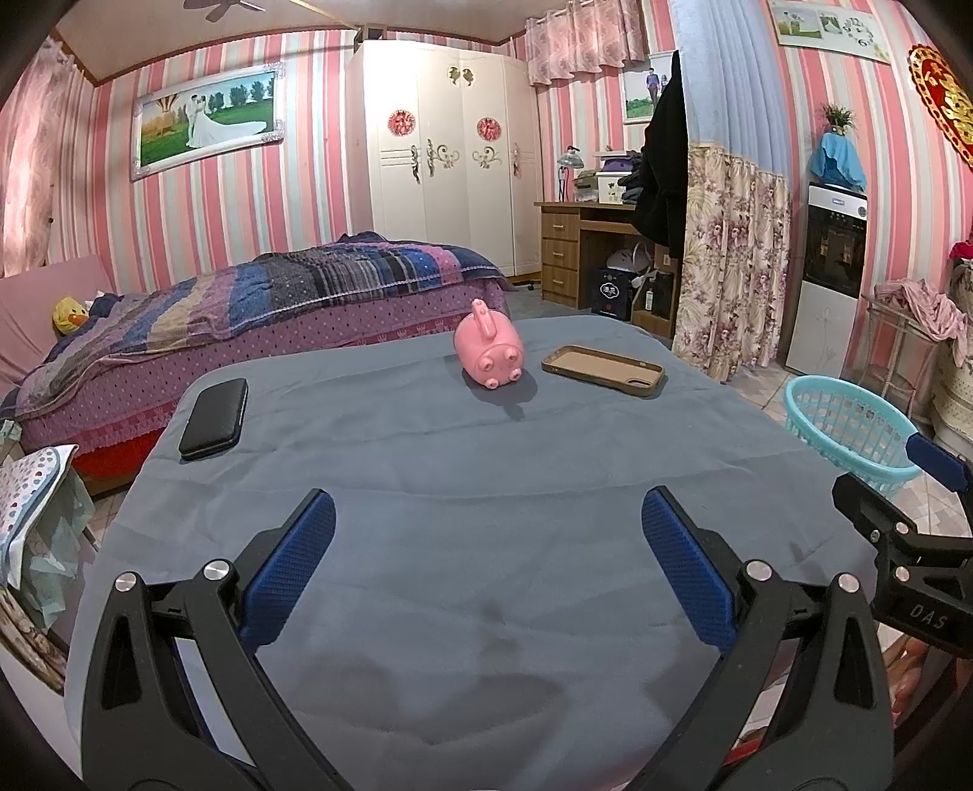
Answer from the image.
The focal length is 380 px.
1. For a 160 mm opening, is the pink pig toy at (490, 353) narrow enough?
Yes.
2. Could you check which is nearer to the camera, the brown phone case at (602, 370) or the grey-blue table cloth at (487, 499)?
The grey-blue table cloth.
3. Give an estimate of the distance between the black phone at (214, 418) and the grey-blue table cloth at (487, 499). [millimeters]
338 mm.
